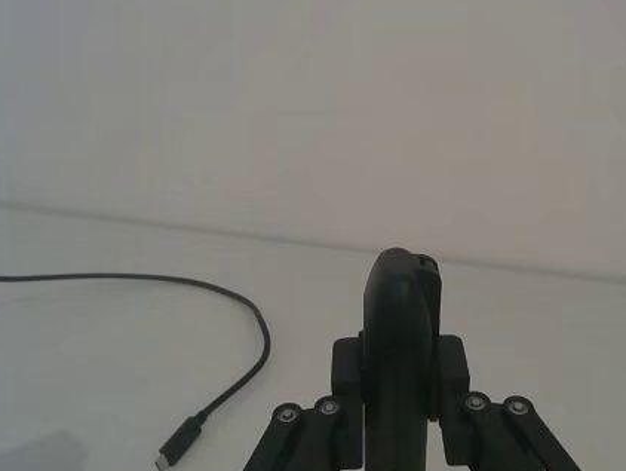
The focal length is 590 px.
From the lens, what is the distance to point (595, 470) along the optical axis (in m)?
0.288

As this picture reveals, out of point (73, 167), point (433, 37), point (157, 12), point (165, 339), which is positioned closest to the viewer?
point (165, 339)

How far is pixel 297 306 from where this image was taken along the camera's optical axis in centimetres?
45.6

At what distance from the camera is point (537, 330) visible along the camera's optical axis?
1.320 feet

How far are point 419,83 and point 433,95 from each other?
0.016 m

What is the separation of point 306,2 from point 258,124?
0.120 meters

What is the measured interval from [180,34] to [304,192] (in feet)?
0.597

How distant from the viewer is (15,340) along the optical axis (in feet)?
1.399

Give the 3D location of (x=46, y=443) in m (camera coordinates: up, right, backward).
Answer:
(-0.117, -0.148, -0.340)

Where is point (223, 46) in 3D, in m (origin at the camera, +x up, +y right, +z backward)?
(0.170, -0.079, -0.539)

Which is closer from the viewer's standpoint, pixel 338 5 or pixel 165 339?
pixel 165 339

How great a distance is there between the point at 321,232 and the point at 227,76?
0.564ft

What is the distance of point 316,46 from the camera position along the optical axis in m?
0.514

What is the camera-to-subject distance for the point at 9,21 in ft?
1.923

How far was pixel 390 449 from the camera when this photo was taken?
157mm

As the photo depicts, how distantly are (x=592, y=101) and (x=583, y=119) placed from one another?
1.6 centimetres

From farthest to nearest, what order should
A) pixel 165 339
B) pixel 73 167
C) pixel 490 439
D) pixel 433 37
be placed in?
pixel 73 167 → pixel 433 37 → pixel 165 339 → pixel 490 439

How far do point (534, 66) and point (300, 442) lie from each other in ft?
1.384

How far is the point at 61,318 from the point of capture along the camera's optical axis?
1.480 feet

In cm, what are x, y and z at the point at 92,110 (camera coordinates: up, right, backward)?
(12.4, -21.7, -60.7)

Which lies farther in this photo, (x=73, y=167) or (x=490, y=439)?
(x=73, y=167)

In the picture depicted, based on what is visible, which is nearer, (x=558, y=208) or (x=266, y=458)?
(x=266, y=458)

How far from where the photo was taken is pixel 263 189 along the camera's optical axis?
593mm
